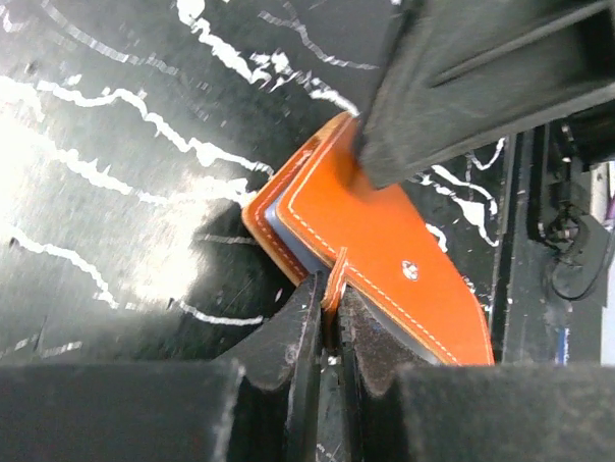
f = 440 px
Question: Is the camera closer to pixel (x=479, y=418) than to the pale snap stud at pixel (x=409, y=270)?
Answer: yes

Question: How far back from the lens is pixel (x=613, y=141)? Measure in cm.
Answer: 28 cm

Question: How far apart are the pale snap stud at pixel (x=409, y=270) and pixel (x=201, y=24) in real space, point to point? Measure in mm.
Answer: 118 mm

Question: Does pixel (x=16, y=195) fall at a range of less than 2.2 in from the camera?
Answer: no

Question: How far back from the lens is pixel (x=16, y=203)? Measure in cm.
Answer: 13 cm

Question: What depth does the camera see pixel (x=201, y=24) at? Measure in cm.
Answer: 16 cm

